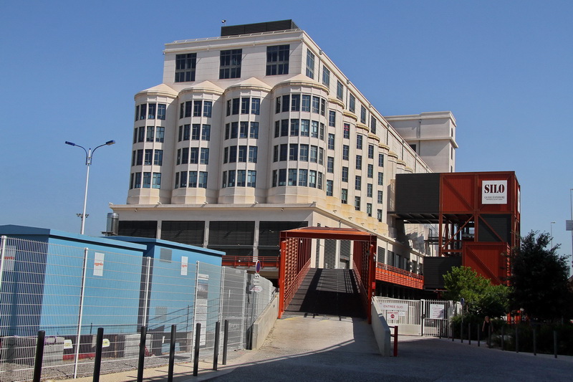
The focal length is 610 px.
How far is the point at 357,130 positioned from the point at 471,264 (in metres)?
22.2

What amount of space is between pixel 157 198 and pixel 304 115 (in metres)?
17.7

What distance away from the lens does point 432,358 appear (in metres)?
18.5

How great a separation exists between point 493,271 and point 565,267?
1139 inches

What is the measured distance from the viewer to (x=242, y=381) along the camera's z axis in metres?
12.1

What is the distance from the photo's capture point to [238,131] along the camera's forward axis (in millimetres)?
61344

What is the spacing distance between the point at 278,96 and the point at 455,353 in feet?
141

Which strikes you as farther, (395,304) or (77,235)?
(395,304)

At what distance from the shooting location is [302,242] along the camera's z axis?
53.0 m

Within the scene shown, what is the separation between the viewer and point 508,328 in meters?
26.0

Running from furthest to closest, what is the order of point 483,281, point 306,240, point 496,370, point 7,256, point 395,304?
1. point 306,240
2. point 483,281
3. point 395,304
4. point 496,370
5. point 7,256

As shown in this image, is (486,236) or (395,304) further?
(486,236)

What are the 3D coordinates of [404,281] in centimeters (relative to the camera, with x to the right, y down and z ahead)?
(1226, 939, 6309)

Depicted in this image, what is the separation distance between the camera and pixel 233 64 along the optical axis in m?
65.9

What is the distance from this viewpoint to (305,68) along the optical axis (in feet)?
207

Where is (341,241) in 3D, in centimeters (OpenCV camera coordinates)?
(594, 543, 6569)

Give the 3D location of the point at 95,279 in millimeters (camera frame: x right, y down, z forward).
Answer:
(-3945, 1836, 12531)

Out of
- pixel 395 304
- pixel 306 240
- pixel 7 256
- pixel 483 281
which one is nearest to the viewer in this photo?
pixel 7 256

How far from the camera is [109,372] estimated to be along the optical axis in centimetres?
1163

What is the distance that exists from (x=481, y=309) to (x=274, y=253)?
26512 mm

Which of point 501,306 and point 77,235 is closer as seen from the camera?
point 77,235

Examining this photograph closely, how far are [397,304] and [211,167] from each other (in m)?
37.3

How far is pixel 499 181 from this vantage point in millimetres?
60969
